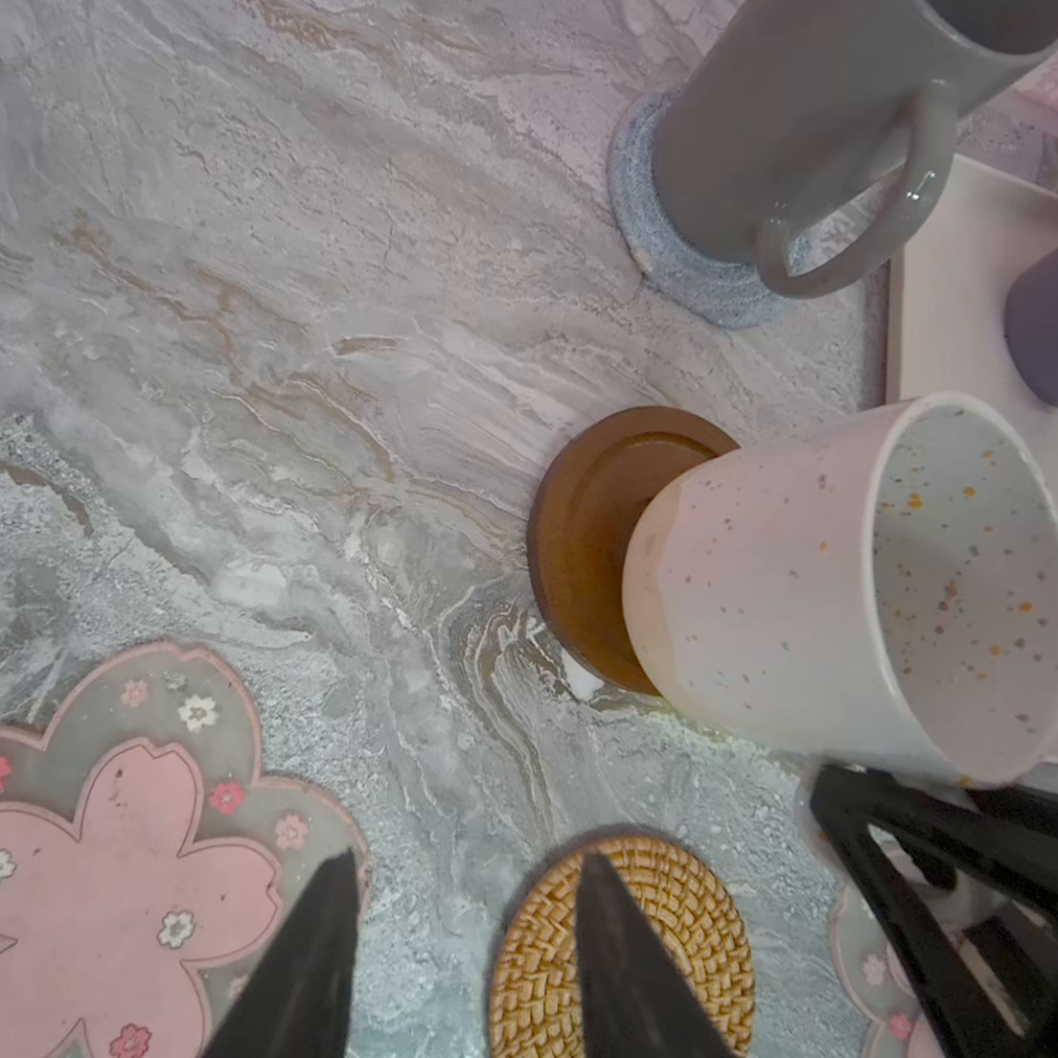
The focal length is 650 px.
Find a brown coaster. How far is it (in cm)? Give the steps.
Position in the image: (643, 445)
Opposite edges: (576, 656), (657, 407)
Span in pixels = √((657 − 576)² + (656 − 407)²) = 262 px
Physical span ≈ 10.0 cm
Distance from the camera = focal length × physical span / span in pixels = 650 × 10.0 / 262 = 24.8 cm
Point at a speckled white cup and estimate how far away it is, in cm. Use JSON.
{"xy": [848, 581], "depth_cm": 14.2}
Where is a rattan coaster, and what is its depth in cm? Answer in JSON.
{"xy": [535, 1016], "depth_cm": 22.9}
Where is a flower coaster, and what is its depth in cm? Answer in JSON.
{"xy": [75, 872], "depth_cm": 20.2}
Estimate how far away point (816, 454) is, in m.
0.163
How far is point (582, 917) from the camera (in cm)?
8.8
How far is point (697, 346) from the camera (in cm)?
28.7
